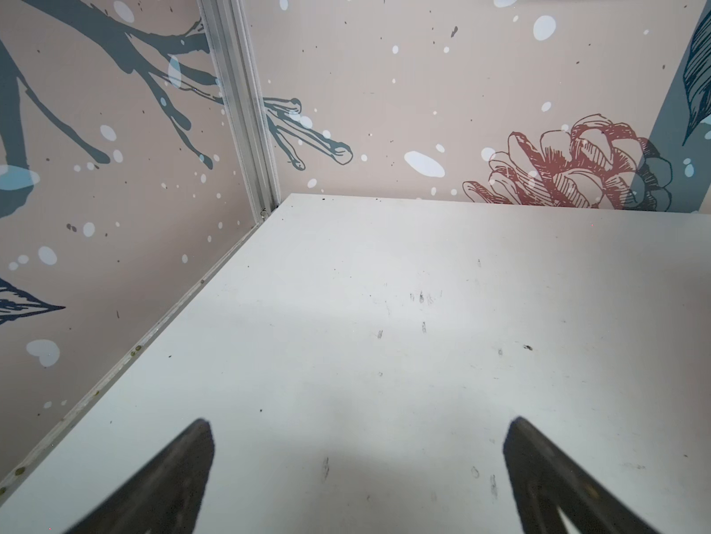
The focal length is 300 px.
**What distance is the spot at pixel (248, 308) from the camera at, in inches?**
The camera is 11.9 inches from the spot at pixel (248, 308).

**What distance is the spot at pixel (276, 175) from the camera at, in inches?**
The camera is 20.5 inches from the spot at pixel (276, 175).

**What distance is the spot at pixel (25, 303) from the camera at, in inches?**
The camera is 9.5 inches from the spot at pixel (25, 303).

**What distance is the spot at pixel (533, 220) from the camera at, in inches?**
The camera is 15.9 inches from the spot at pixel (533, 220).

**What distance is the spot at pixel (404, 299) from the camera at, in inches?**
The camera is 11.8 inches from the spot at pixel (404, 299).

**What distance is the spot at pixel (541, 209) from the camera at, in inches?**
The camera is 16.8 inches from the spot at pixel (541, 209).

